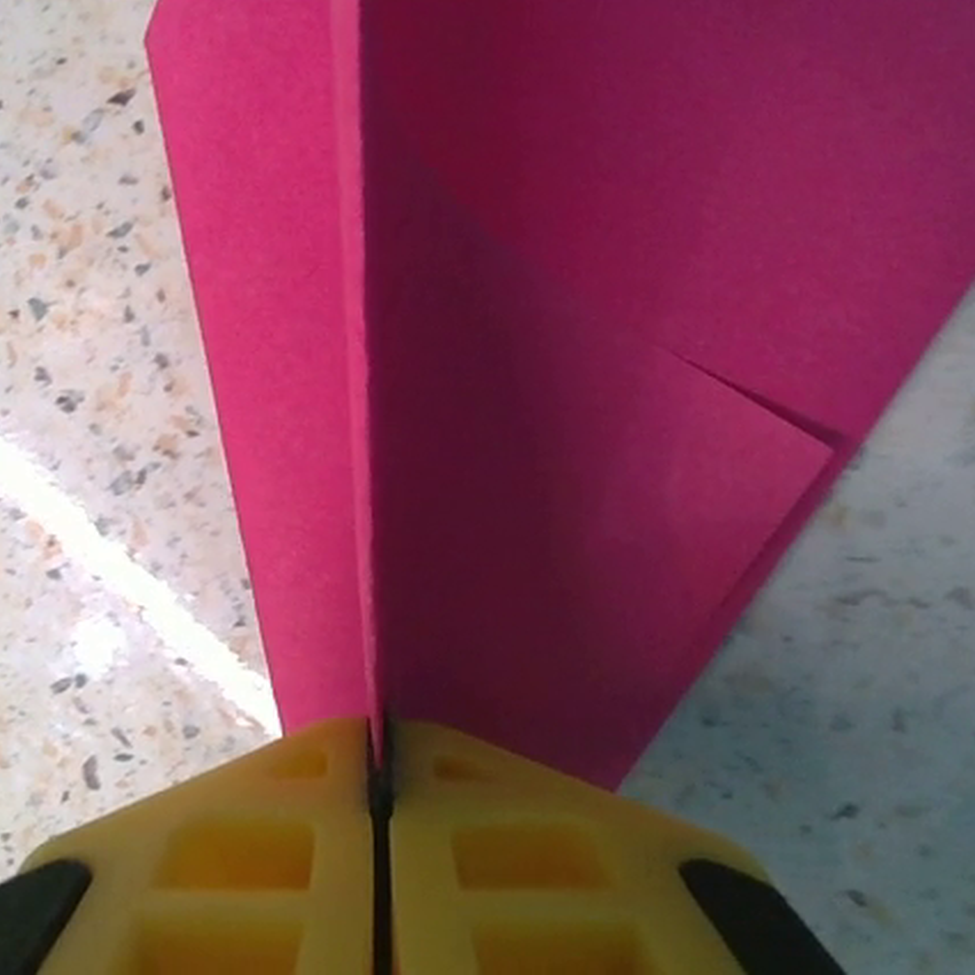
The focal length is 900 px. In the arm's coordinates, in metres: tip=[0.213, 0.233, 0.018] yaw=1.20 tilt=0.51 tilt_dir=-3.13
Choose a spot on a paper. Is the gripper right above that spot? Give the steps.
Paper: pixel (618, 219)
Where the gripper would land: (399, 736)
Error right in the picture ≈ 0.025 m
Error up in the picture ≈ 0.058 m
Picture right, in the arm's axes = (cos(yaw), sin(yaw)) = (cos(1.20), sin(1.20)) = (0.362, 0.932)
Picture up, in the arm's axes = (-sin(yaw), cos(yaw)) = (-0.932, 0.362)
Move = error right × picture right + error up × picture up = 0.025 × (0.362, 0.932) + 0.058 × (-0.932, 0.362) = (-0.045, 0.044) m
New position = tip + move = (0.213, 0.233) + (-0.045, 0.044) = (0.168, 0.277) m
Length of the move = √((-0.045)² + 0.044²) = 0.063 m
Lined up (within 0.02 m)? 0.063 ≥ 0.02, so no
